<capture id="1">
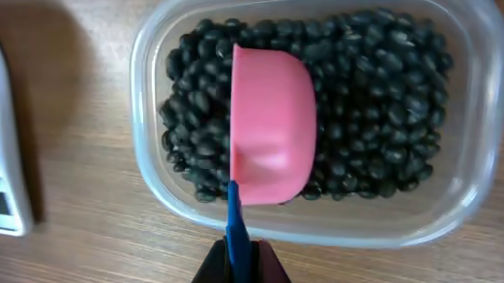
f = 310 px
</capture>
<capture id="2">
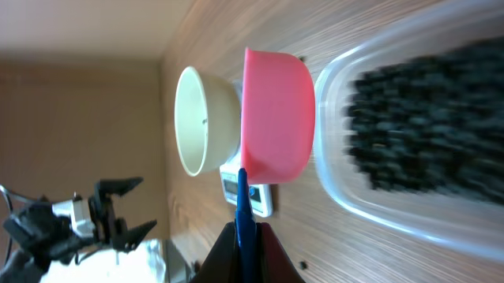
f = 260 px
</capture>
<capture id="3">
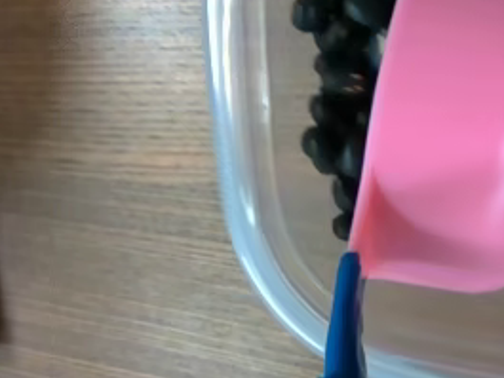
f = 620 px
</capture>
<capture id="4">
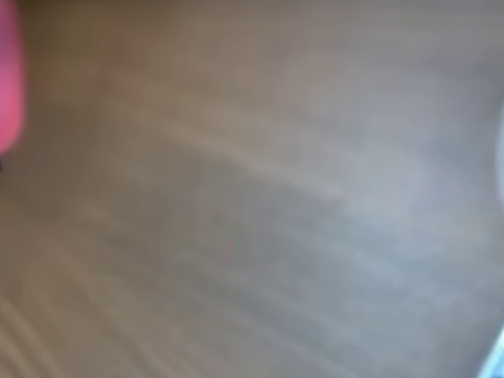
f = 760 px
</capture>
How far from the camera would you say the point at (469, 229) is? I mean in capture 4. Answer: 43.6 cm or so.
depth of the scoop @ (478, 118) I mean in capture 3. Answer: Roughly 10.7 cm.
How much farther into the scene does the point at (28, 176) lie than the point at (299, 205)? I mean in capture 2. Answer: Close to 57.2 cm.
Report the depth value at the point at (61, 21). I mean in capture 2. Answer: Looks like 69.7 cm.
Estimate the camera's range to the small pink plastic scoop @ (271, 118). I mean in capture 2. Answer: It's roughly 11.9 cm from the lens.
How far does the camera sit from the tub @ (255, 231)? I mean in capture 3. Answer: Depth: 13.1 cm.
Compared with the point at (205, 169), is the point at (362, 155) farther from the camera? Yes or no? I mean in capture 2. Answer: no
